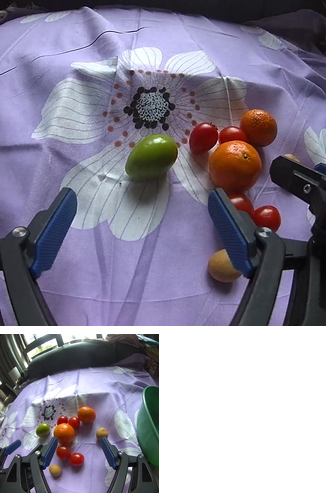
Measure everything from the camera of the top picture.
<question>Could a parallel gripper set to 2 in close around the green fruit near x=151, y=156? Format: JSON</question>
<answer>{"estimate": true}</answer>
<question>I want to know how far the green fruit near x=151, y=156 is from the camera. Use inches. Format: JSON</question>
<answer>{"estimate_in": 6.2}</answer>
<question>How far back from the lens is the tan fruit near x=223, y=265 in inches? Format: JSON</question>
<answer>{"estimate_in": 4.4}</answer>
<question>Work out how long the green fruit near x=151, y=156 is. Use inches. Format: JSON</question>
<answer>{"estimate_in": 1.8}</answer>
